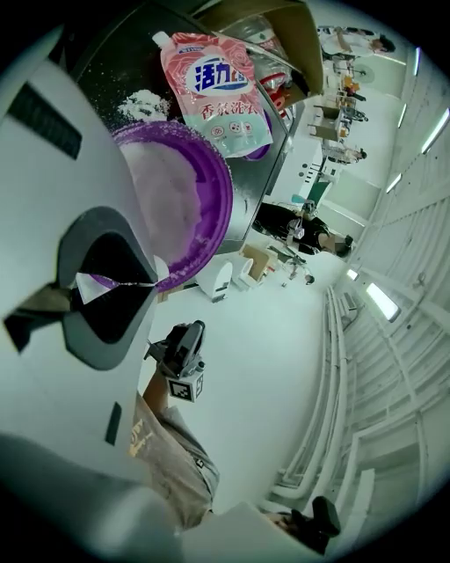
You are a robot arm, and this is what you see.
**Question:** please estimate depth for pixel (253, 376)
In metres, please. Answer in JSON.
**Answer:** {"estimate_m": 1.33}

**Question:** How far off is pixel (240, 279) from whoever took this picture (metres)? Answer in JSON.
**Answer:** {"estimate_m": 2.55}

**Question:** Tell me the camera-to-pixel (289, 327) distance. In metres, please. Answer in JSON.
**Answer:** {"estimate_m": 2.24}

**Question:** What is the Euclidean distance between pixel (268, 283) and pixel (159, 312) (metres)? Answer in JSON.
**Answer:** {"estimate_m": 2.66}

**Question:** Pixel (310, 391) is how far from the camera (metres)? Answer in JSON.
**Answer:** {"estimate_m": 1.27}

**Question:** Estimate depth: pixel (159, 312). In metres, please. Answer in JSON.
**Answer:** {"estimate_m": 1.56}

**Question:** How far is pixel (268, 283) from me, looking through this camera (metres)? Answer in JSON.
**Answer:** {"estimate_m": 3.31}

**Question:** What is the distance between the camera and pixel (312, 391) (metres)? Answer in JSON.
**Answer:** {"estimate_m": 1.28}

